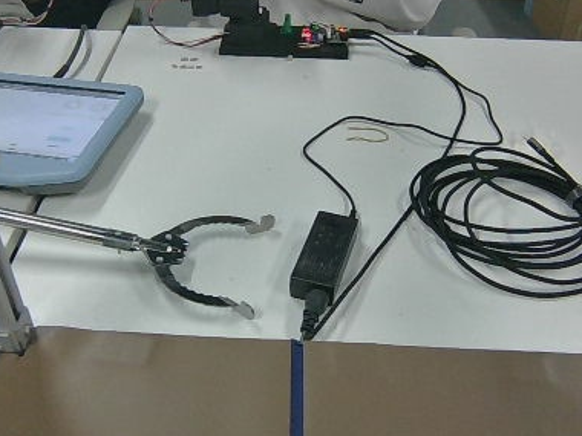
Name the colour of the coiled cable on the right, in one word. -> Black
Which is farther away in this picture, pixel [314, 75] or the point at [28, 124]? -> pixel [314, 75]
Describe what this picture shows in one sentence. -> A white tabletop holds a coiled cable, a power adapter, a grabber tool with two curved jaws, part of a device with a screen, and some electronics at the back.
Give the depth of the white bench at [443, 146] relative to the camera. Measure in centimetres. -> 90.9
